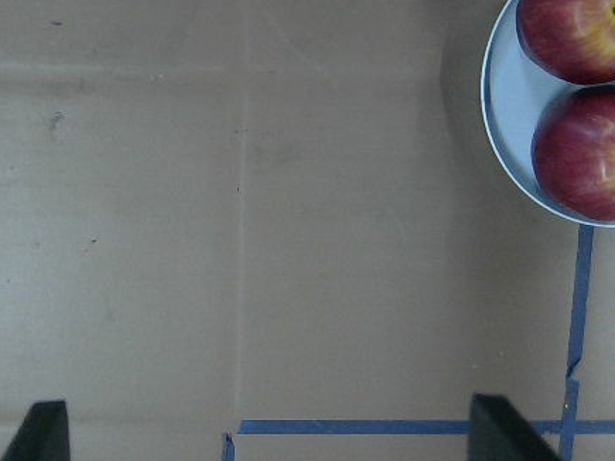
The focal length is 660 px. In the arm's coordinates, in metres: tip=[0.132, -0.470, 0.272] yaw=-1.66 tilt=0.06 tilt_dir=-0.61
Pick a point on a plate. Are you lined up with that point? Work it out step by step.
Plate: at (516, 88)
Spot straight below the gripper: (226, 244)
Gap right in the image ≈ 0.186 m
Gap up in the image ≈ 0.098 m
Image right, in the arm's axes = (cos(yaw), sin(yaw)) = (cos(-1.66), sin(-1.66)) = (-0.089, -0.996)
Image up, in the arm's axes = (-sin(yaw), cos(yaw)) = (0.996, -0.089)
Move = gap right * image right + gap up * image up = 0.186 * (-0.089, -0.996) + 0.098 * (0.996, -0.089) = (0.081, -0.194) m
New position = tip + move = (0.132, -0.470) + (0.081, -0.194) = (0.213, -0.664) m
Length of the move = sqrt(0.081^2 + (-0.194)^2) = 0.210 m
Lined up (within 0.02 m)? 0.210 >= 0.02, so no
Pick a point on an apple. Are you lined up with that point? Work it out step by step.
Apple: at (591, 7)
Spot straight below the gripper: (226, 244)
Gap right in the image ≈ 0.196 m
Gap up in the image ≈ 0.136 m
Image right, in the arm's axes = (cos(yaw), sin(yaw)) = (cos(-1.66), sin(-1.66)) = (-0.089, -0.996)
Image up, in the arm's axes = (-sin(yaw), cos(yaw)) = (0.996, -0.089)
Move = gap right * image right + gap up * image up = 0.196 * (-0.089, -0.996) + 0.136 * (0.996, -0.089) = (0.118, -0.207) m
New position = tip + move = (0.132, -0.470) + (0.118, -0.207) = (0.250, -0.677) m
Length of the move = sqrt(0.118^2 + (-0.207)^2) = 0.238 m
Lined up (within 0.02 m)? 0.238 >= 0.02, so no
